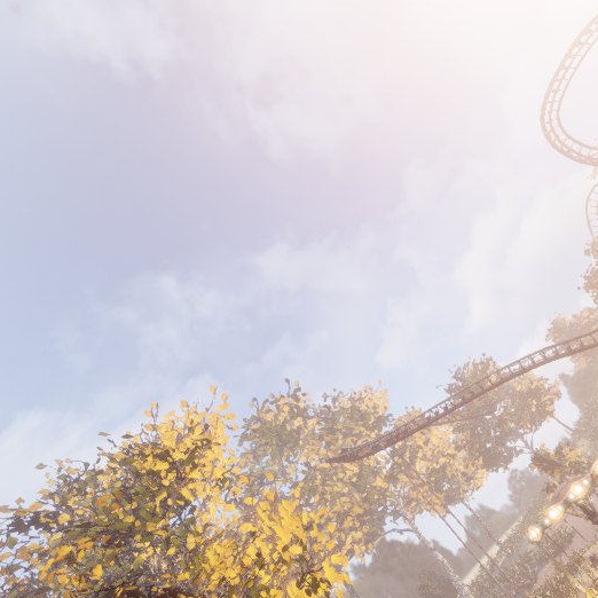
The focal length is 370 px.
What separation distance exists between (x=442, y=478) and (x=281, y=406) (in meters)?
28.6

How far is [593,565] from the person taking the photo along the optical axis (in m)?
29.0

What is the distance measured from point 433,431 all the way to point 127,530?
5864cm

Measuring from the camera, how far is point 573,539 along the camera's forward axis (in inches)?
1584

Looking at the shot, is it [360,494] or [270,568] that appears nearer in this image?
[270,568]

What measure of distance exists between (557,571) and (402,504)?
23733 mm

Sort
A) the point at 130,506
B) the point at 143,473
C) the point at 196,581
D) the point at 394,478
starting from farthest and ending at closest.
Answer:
the point at 394,478 → the point at 196,581 → the point at 143,473 → the point at 130,506

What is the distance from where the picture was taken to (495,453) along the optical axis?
53801mm

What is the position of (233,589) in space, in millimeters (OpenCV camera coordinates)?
(-2764, 11933, 15628)

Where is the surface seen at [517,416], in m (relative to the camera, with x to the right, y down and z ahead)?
(30.16, 16.19, 52.74)

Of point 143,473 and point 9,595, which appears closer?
point 143,473

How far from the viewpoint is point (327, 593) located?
15.9m

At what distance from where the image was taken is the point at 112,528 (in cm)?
1686

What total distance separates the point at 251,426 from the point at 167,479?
51196mm

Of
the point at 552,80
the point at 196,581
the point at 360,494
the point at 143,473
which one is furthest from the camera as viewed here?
the point at 360,494

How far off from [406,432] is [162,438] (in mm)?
23873

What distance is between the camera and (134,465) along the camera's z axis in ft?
59.5

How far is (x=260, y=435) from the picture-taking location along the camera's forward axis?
63.9 metres

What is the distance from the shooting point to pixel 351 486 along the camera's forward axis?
5858 centimetres

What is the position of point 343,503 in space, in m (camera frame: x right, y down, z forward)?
(6.08, 28.85, 53.61)

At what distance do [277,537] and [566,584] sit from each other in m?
28.7

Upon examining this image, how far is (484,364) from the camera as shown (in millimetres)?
59782

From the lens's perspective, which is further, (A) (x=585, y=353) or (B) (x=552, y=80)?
(A) (x=585, y=353)
